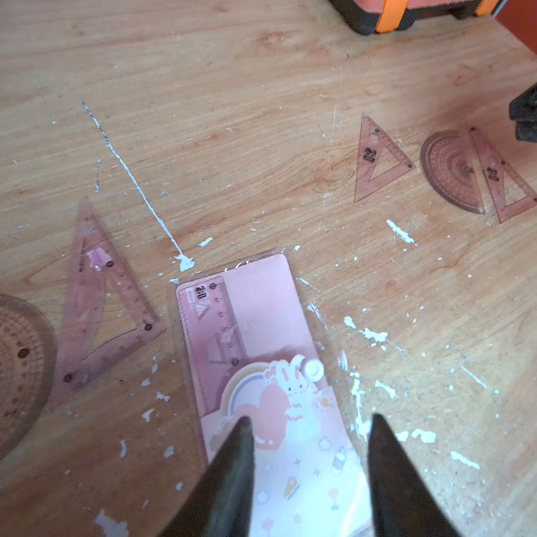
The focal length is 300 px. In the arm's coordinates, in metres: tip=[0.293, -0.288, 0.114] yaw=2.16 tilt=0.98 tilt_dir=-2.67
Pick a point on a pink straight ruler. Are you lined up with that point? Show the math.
Pink straight ruler: pixel (213, 325)
Going straight down, the gripper lands at: (278, 433)
Error right in the image ≈ -0.046 m
Error up in the image ≈ 0.059 m
Image right, in the arm's axes = (cos(yaw), sin(yaw)) = (cos(2.16), sin(2.16)) = (-0.556, 0.831)
Image up, in the arm's axes = (-sin(yaw), cos(yaw)) = (-0.831, -0.556)
Move = error right · image right + error up · image up = -0.046 · (-0.556, 0.831) + 0.059 · (-0.831, -0.556) = (-0.023, -0.071) m
New position = tip + move = (0.293, -0.288) + (-0.023, -0.071) = (0.270, -0.359) m
Distance to move = √((-0.023)² + (-0.071)²) = 0.075 m
Lined up (within 0.02 m)? 0.075 ≥ 0.02, so no
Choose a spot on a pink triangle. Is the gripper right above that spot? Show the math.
Pink triangle: pixel (106, 303)
Going straight down, the gripper lands at: (278, 433)
Error right in the image ≈ -0.115 m
Error up in the image ≈ 0.069 m
Image right, in the arm's axes = (cos(yaw), sin(yaw)) = (cos(2.16), sin(2.16)) = (-0.556, 0.831)
Image up, in the arm's axes = (-sin(yaw), cos(yaw)) = (-0.831, -0.556)
Move = error right · image right + error up · image up = -0.115 · (-0.556, 0.831) + 0.069 · (-0.831, -0.556) = (0.007, -0.134) m
New position = tip + move = (0.293, -0.288) + (0.007, -0.134) = (0.300, -0.422) m
Distance to move = √(0.007² + (-0.134)²) = 0.134 m
Lined up (within 0.02 m)? 0.134 ≥ 0.02, so no
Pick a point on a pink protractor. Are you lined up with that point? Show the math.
Pink protractor: pixel (450, 171)
Going straight down, the gripper lands at: (278, 433)
Error right in the image ≈ 0.165 m
Error up in the image ≈ 0.218 m
Image right, in the arm's axes = (cos(yaw), sin(yaw)) = (cos(2.16), sin(2.16)) = (-0.556, 0.831)
Image up, in the arm's axes = (-sin(yaw), cos(yaw)) = (-0.831, -0.556)
Move = error right · image right + error up · image up = 0.165 · (-0.556, 0.831) + 0.218 · (-0.831, -0.556) = (-0.273, 0.016) m
New position = tip + move = (0.293, -0.288) + (-0.273, 0.016) = (0.020, -0.272) m
Distance to move = √((-0.273)² + 0.016²) = 0.273 m
Lined up (within 0.02 m)? 0.273 ≥ 0.02, so no
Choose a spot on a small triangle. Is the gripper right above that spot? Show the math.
Small triangle: pixel (377, 157)
Going straight down, the gripper lands at: (278, 433)
Error right in the image ≈ 0.087 m
Error up in the image ≈ 0.221 m
Image right, in the arm's axes = (cos(yaw), sin(yaw)) = (cos(2.16), sin(2.16)) = (-0.556, 0.831)
Image up, in the arm's axes = (-sin(yaw), cos(yaw)) = (-0.831, -0.556)
Move = error right · image right + error up · image up = 0.087 · (-0.556, 0.831) + 0.221 · (-0.831, -0.556) = (-0.232, -0.051) m
New position = tip + move = (0.293, -0.288) + (-0.232, -0.051) = (0.061, -0.339) m
Distance to move = √((-0.232)² + (-0.051)²) = 0.238 m
Lined up (within 0.02 m)? 0.238 ≥ 0.02, so no
